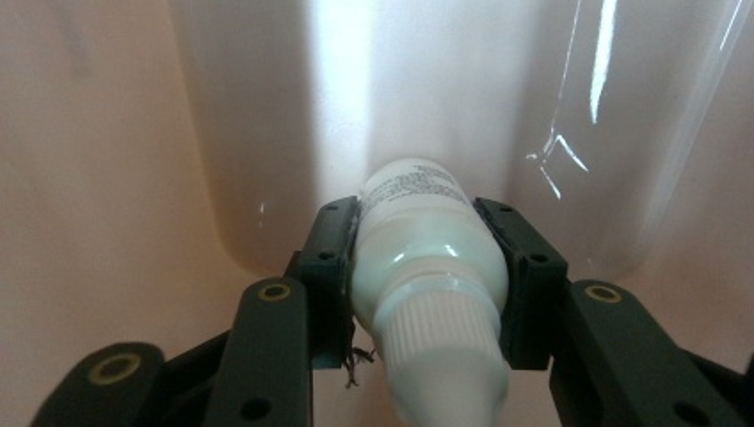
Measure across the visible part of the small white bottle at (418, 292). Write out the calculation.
Physical span ≈ 3.1 cm
Opposite edges: (351, 294), (505, 291)
Apparent span = √((505 - 351)² + (294 - 291)²) = 154 px
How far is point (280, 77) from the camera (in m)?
0.107
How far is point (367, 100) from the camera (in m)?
0.109
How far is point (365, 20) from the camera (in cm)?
9.9
